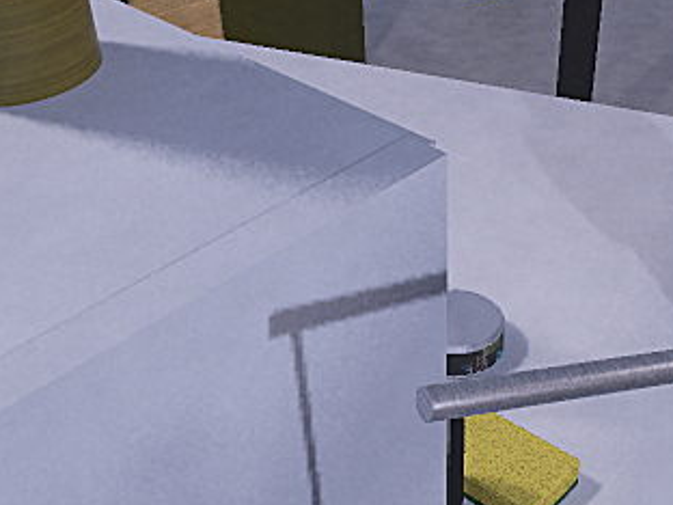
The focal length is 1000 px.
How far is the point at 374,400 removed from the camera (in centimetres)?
33.6

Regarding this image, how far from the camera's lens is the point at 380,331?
32.2 centimetres

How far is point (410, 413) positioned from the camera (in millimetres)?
356

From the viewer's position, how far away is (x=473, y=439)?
29.70 inches

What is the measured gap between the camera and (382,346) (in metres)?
0.327

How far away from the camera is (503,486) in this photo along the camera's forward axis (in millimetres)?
714

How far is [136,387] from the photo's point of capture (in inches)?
10.10

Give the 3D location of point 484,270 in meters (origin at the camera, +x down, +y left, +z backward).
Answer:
(0.018, -0.143, -0.970)

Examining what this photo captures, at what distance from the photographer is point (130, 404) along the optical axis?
0.845ft

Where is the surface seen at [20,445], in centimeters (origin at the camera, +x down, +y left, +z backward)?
(4.7, 7.6, -23.7)

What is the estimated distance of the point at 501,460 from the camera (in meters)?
0.735
